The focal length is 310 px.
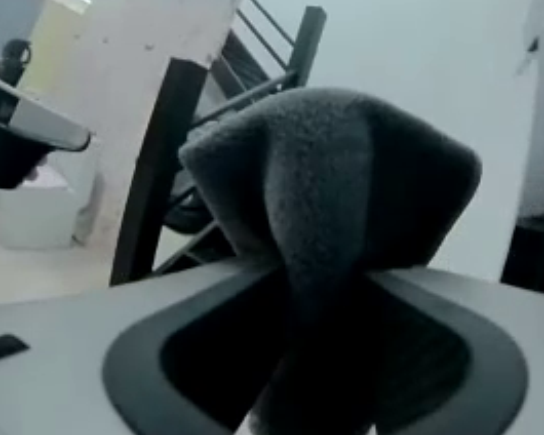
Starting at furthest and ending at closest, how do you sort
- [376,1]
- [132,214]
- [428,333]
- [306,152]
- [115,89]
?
1. [376,1]
2. [115,89]
3. [132,214]
4. [306,152]
5. [428,333]

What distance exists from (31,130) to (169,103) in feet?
4.158

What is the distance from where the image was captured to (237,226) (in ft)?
0.391

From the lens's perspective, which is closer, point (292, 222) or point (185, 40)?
point (292, 222)

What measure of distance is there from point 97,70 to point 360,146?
2.618 meters

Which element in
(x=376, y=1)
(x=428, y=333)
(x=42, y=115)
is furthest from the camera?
(x=376, y=1)

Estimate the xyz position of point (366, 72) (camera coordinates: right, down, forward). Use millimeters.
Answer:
(1031, -1540, 3003)

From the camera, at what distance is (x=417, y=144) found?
0.331 feet

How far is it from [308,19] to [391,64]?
125.7 cm

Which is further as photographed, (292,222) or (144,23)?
(144,23)

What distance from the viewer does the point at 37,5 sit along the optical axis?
111.83 inches

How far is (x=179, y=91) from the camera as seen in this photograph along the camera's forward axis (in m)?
1.370

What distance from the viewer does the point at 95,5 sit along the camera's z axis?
216.3cm

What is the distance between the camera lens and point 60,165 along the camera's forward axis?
1.894 m

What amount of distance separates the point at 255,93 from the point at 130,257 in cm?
124.1

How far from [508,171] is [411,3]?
3388mm

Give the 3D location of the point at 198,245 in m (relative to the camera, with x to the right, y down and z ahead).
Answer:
(-0.423, 0.168, 1.870)

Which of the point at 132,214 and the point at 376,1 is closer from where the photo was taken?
the point at 132,214

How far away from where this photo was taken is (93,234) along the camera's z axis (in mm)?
2076

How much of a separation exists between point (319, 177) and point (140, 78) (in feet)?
6.928

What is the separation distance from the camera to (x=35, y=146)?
26.4 centimetres

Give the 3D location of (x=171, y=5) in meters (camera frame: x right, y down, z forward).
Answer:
(-0.728, -1.336, 1.692)

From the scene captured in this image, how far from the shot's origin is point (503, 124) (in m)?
0.473
